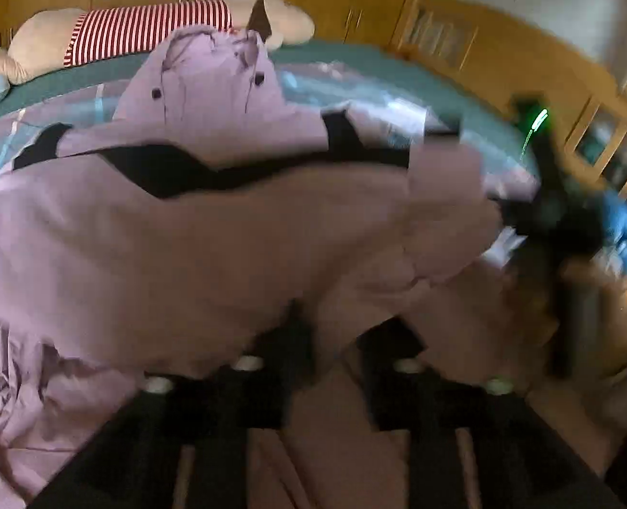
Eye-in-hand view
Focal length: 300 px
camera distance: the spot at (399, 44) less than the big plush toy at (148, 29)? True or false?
False.
